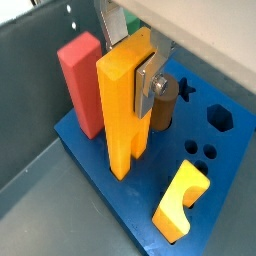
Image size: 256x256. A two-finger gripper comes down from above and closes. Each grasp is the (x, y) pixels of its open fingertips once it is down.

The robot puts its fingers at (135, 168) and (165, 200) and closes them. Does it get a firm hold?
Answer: No

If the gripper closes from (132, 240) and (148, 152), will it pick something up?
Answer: No

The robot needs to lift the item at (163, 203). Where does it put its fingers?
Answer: [[157, 184], [189, 219]]

